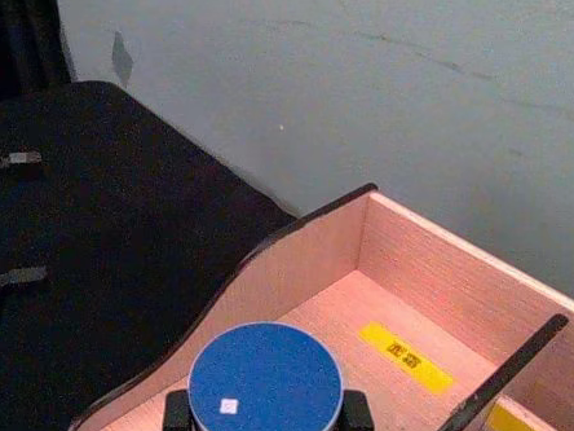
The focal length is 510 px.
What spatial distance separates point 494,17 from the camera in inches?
11.09

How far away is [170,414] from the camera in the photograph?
0.14m

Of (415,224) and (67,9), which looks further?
(67,9)

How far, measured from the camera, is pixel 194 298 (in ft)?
1.31

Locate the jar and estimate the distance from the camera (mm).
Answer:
(264,394), 145 mm

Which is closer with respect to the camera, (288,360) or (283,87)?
(288,360)

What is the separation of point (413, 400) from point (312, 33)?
0.27 m

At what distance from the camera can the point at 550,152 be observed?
0.28m

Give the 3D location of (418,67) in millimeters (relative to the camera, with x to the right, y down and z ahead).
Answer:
(81, -91, 330)

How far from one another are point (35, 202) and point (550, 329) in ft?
1.53

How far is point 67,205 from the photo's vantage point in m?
0.50

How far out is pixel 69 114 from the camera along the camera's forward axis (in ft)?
2.16

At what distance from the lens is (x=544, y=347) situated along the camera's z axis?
0.20 metres

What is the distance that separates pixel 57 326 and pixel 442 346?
0.28 meters

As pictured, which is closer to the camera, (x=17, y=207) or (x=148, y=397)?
(x=148, y=397)

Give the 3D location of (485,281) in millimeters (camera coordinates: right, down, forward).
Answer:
(90, 30, 238)

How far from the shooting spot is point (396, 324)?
27.2cm

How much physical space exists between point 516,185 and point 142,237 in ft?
1.01
